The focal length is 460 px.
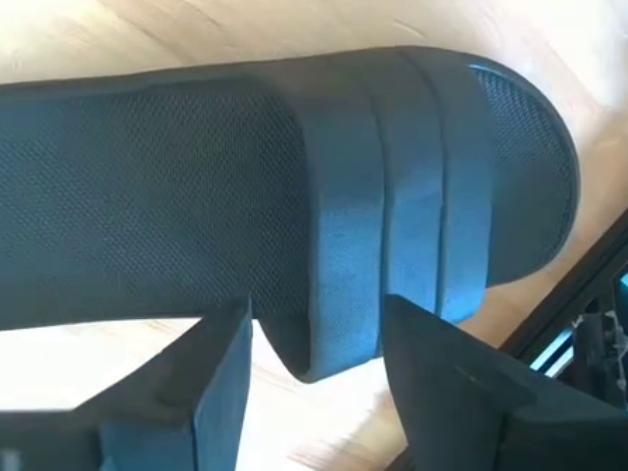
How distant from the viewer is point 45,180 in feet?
0.492

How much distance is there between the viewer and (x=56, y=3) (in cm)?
14.8

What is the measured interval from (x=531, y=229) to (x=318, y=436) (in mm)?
159

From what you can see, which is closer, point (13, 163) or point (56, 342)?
point (13, 163)

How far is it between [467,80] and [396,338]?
105 millimetres

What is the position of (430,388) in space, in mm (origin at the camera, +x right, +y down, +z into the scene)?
(19, 26, 78)

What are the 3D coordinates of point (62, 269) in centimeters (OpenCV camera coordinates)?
(-9.4, 1.3, 16.4)

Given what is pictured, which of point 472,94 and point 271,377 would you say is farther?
point 271,377

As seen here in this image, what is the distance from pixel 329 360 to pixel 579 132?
6.71 inches

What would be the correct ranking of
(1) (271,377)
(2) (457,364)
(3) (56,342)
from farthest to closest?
(1) (271,377), (3) (56,342), (2) (457,364)

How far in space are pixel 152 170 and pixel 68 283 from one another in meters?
0.055

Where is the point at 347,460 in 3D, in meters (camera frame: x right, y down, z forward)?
(0.020, 0.134, 0.275)

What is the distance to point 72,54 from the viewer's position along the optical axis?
15.5cm

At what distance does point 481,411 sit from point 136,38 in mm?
161

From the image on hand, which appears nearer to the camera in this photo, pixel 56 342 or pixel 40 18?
pixel 40 18

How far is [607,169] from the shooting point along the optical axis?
0.790 feet

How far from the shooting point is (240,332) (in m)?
0.078

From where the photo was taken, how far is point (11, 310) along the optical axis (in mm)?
164

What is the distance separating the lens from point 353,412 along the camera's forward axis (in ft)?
0.861

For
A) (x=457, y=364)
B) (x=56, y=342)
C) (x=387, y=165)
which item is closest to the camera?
(x=457, y=364)

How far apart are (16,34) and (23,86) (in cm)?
2.2

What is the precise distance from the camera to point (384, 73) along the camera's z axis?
15.0 centimetres

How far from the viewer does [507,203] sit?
0.209 m
